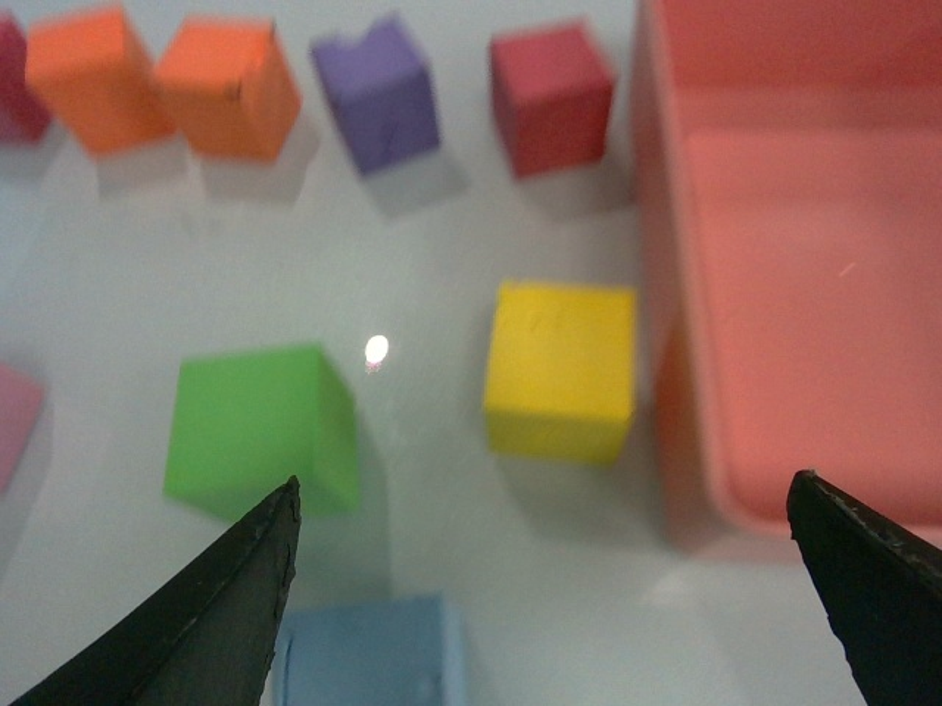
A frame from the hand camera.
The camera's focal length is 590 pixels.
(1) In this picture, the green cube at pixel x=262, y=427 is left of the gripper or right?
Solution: left
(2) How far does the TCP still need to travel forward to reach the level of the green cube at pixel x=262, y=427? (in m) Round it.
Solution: about 0.12 metres
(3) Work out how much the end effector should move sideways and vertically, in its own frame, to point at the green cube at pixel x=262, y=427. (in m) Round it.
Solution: 0.09 metres left, then 0.07 metres down
